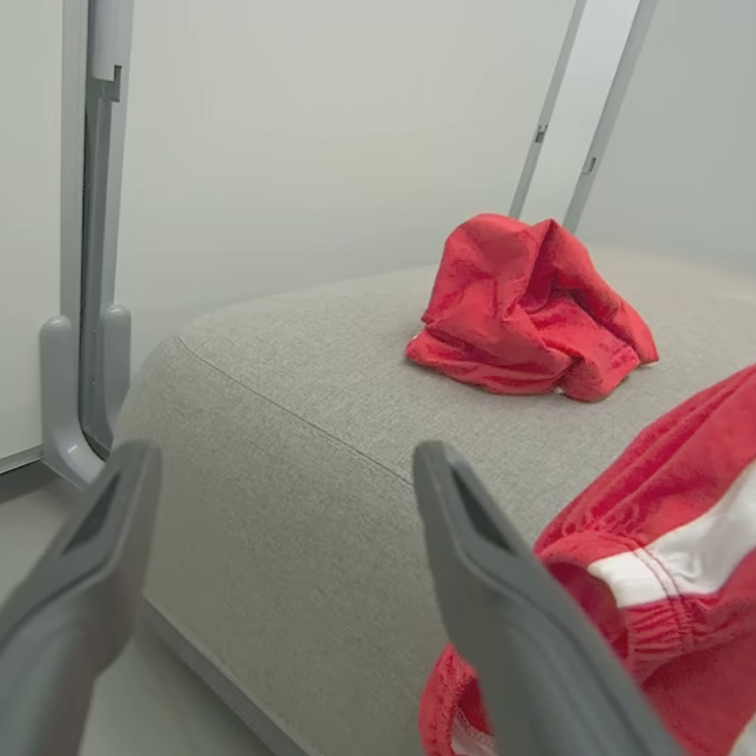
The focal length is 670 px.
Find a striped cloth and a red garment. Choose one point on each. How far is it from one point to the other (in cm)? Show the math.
Striped cloth: pixel (741, 552), depth ≈ 18.1 cm
Red garment: pixel (533, 332), depth ≈ 42.7 cm
Gap across the image ≈ 9.3 cm
Depth gap = 42.7 - 18.1 = 24.6 cm
Total distance = √(gap across the image² + depth gap²) = √(9.3² + 24.6²) = 26.3 cm
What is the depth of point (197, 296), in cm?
89.6
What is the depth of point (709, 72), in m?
1.206
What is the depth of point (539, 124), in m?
1.424
